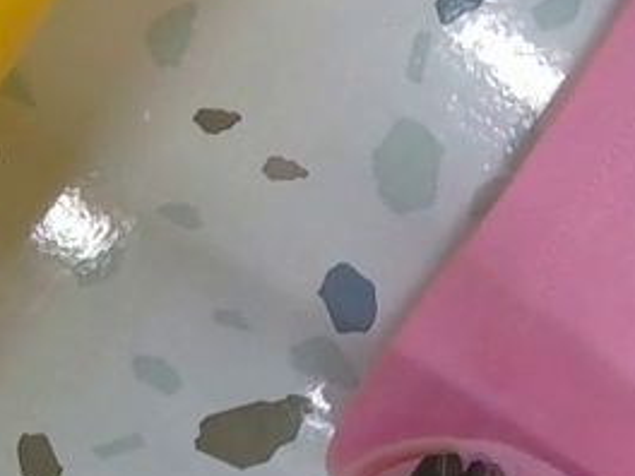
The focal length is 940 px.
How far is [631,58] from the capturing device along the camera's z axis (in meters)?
0.198

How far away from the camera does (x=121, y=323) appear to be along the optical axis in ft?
0.687

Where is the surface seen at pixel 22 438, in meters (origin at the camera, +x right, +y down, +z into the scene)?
(-0.062, 0.044, 0.214)

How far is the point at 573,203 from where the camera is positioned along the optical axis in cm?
20.4

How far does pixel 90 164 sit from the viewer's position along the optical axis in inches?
8.01

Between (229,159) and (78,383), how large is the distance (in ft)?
0.190

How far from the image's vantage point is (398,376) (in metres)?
0.211

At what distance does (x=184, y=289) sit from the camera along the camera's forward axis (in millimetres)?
208

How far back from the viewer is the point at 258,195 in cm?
20.4

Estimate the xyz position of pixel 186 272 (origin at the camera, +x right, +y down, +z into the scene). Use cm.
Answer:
(-2.7, 0.8, 20.7)

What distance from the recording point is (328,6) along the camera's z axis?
19.7cm

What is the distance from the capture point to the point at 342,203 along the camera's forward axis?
0.670ft

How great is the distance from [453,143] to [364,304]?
4.0 centimetres

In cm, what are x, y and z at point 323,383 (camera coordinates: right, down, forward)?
(0.2, 3.3, 21.2)

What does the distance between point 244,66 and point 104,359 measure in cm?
6.9

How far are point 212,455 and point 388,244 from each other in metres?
0.062

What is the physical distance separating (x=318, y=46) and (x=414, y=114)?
2.4cm

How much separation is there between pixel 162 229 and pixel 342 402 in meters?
0.054
